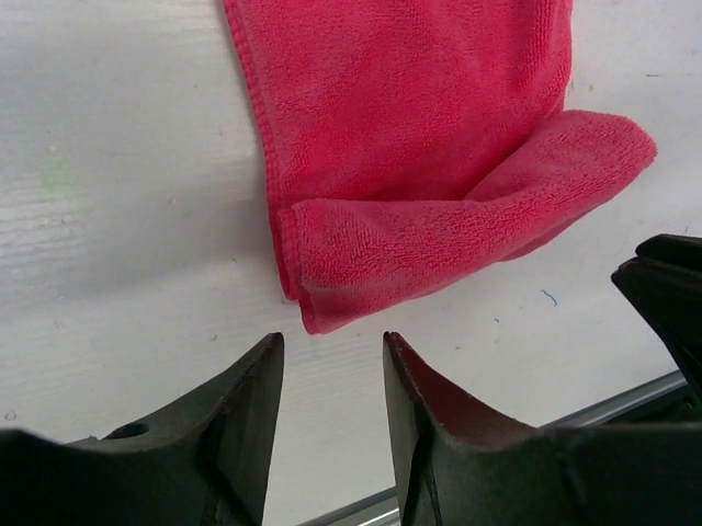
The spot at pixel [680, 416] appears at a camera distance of 17in.
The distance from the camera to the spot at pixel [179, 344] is 8in.
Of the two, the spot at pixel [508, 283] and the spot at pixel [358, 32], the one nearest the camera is the spot at pixel [358, 32].
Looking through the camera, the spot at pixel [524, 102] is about 8in away.
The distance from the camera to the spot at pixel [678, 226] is 13in.
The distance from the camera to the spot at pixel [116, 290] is 7in.
